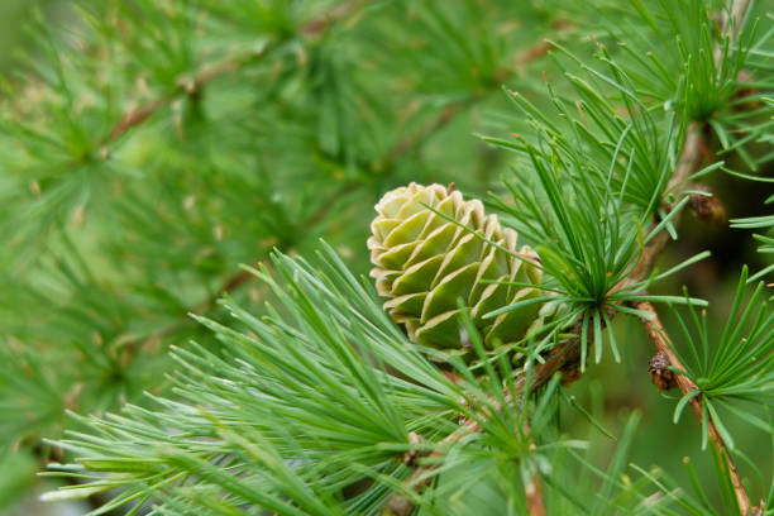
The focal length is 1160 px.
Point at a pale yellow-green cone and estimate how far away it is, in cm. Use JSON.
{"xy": [449, 267], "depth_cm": 16.6}
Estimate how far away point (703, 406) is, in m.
0.154
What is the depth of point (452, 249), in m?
0.167
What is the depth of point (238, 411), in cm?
15.1
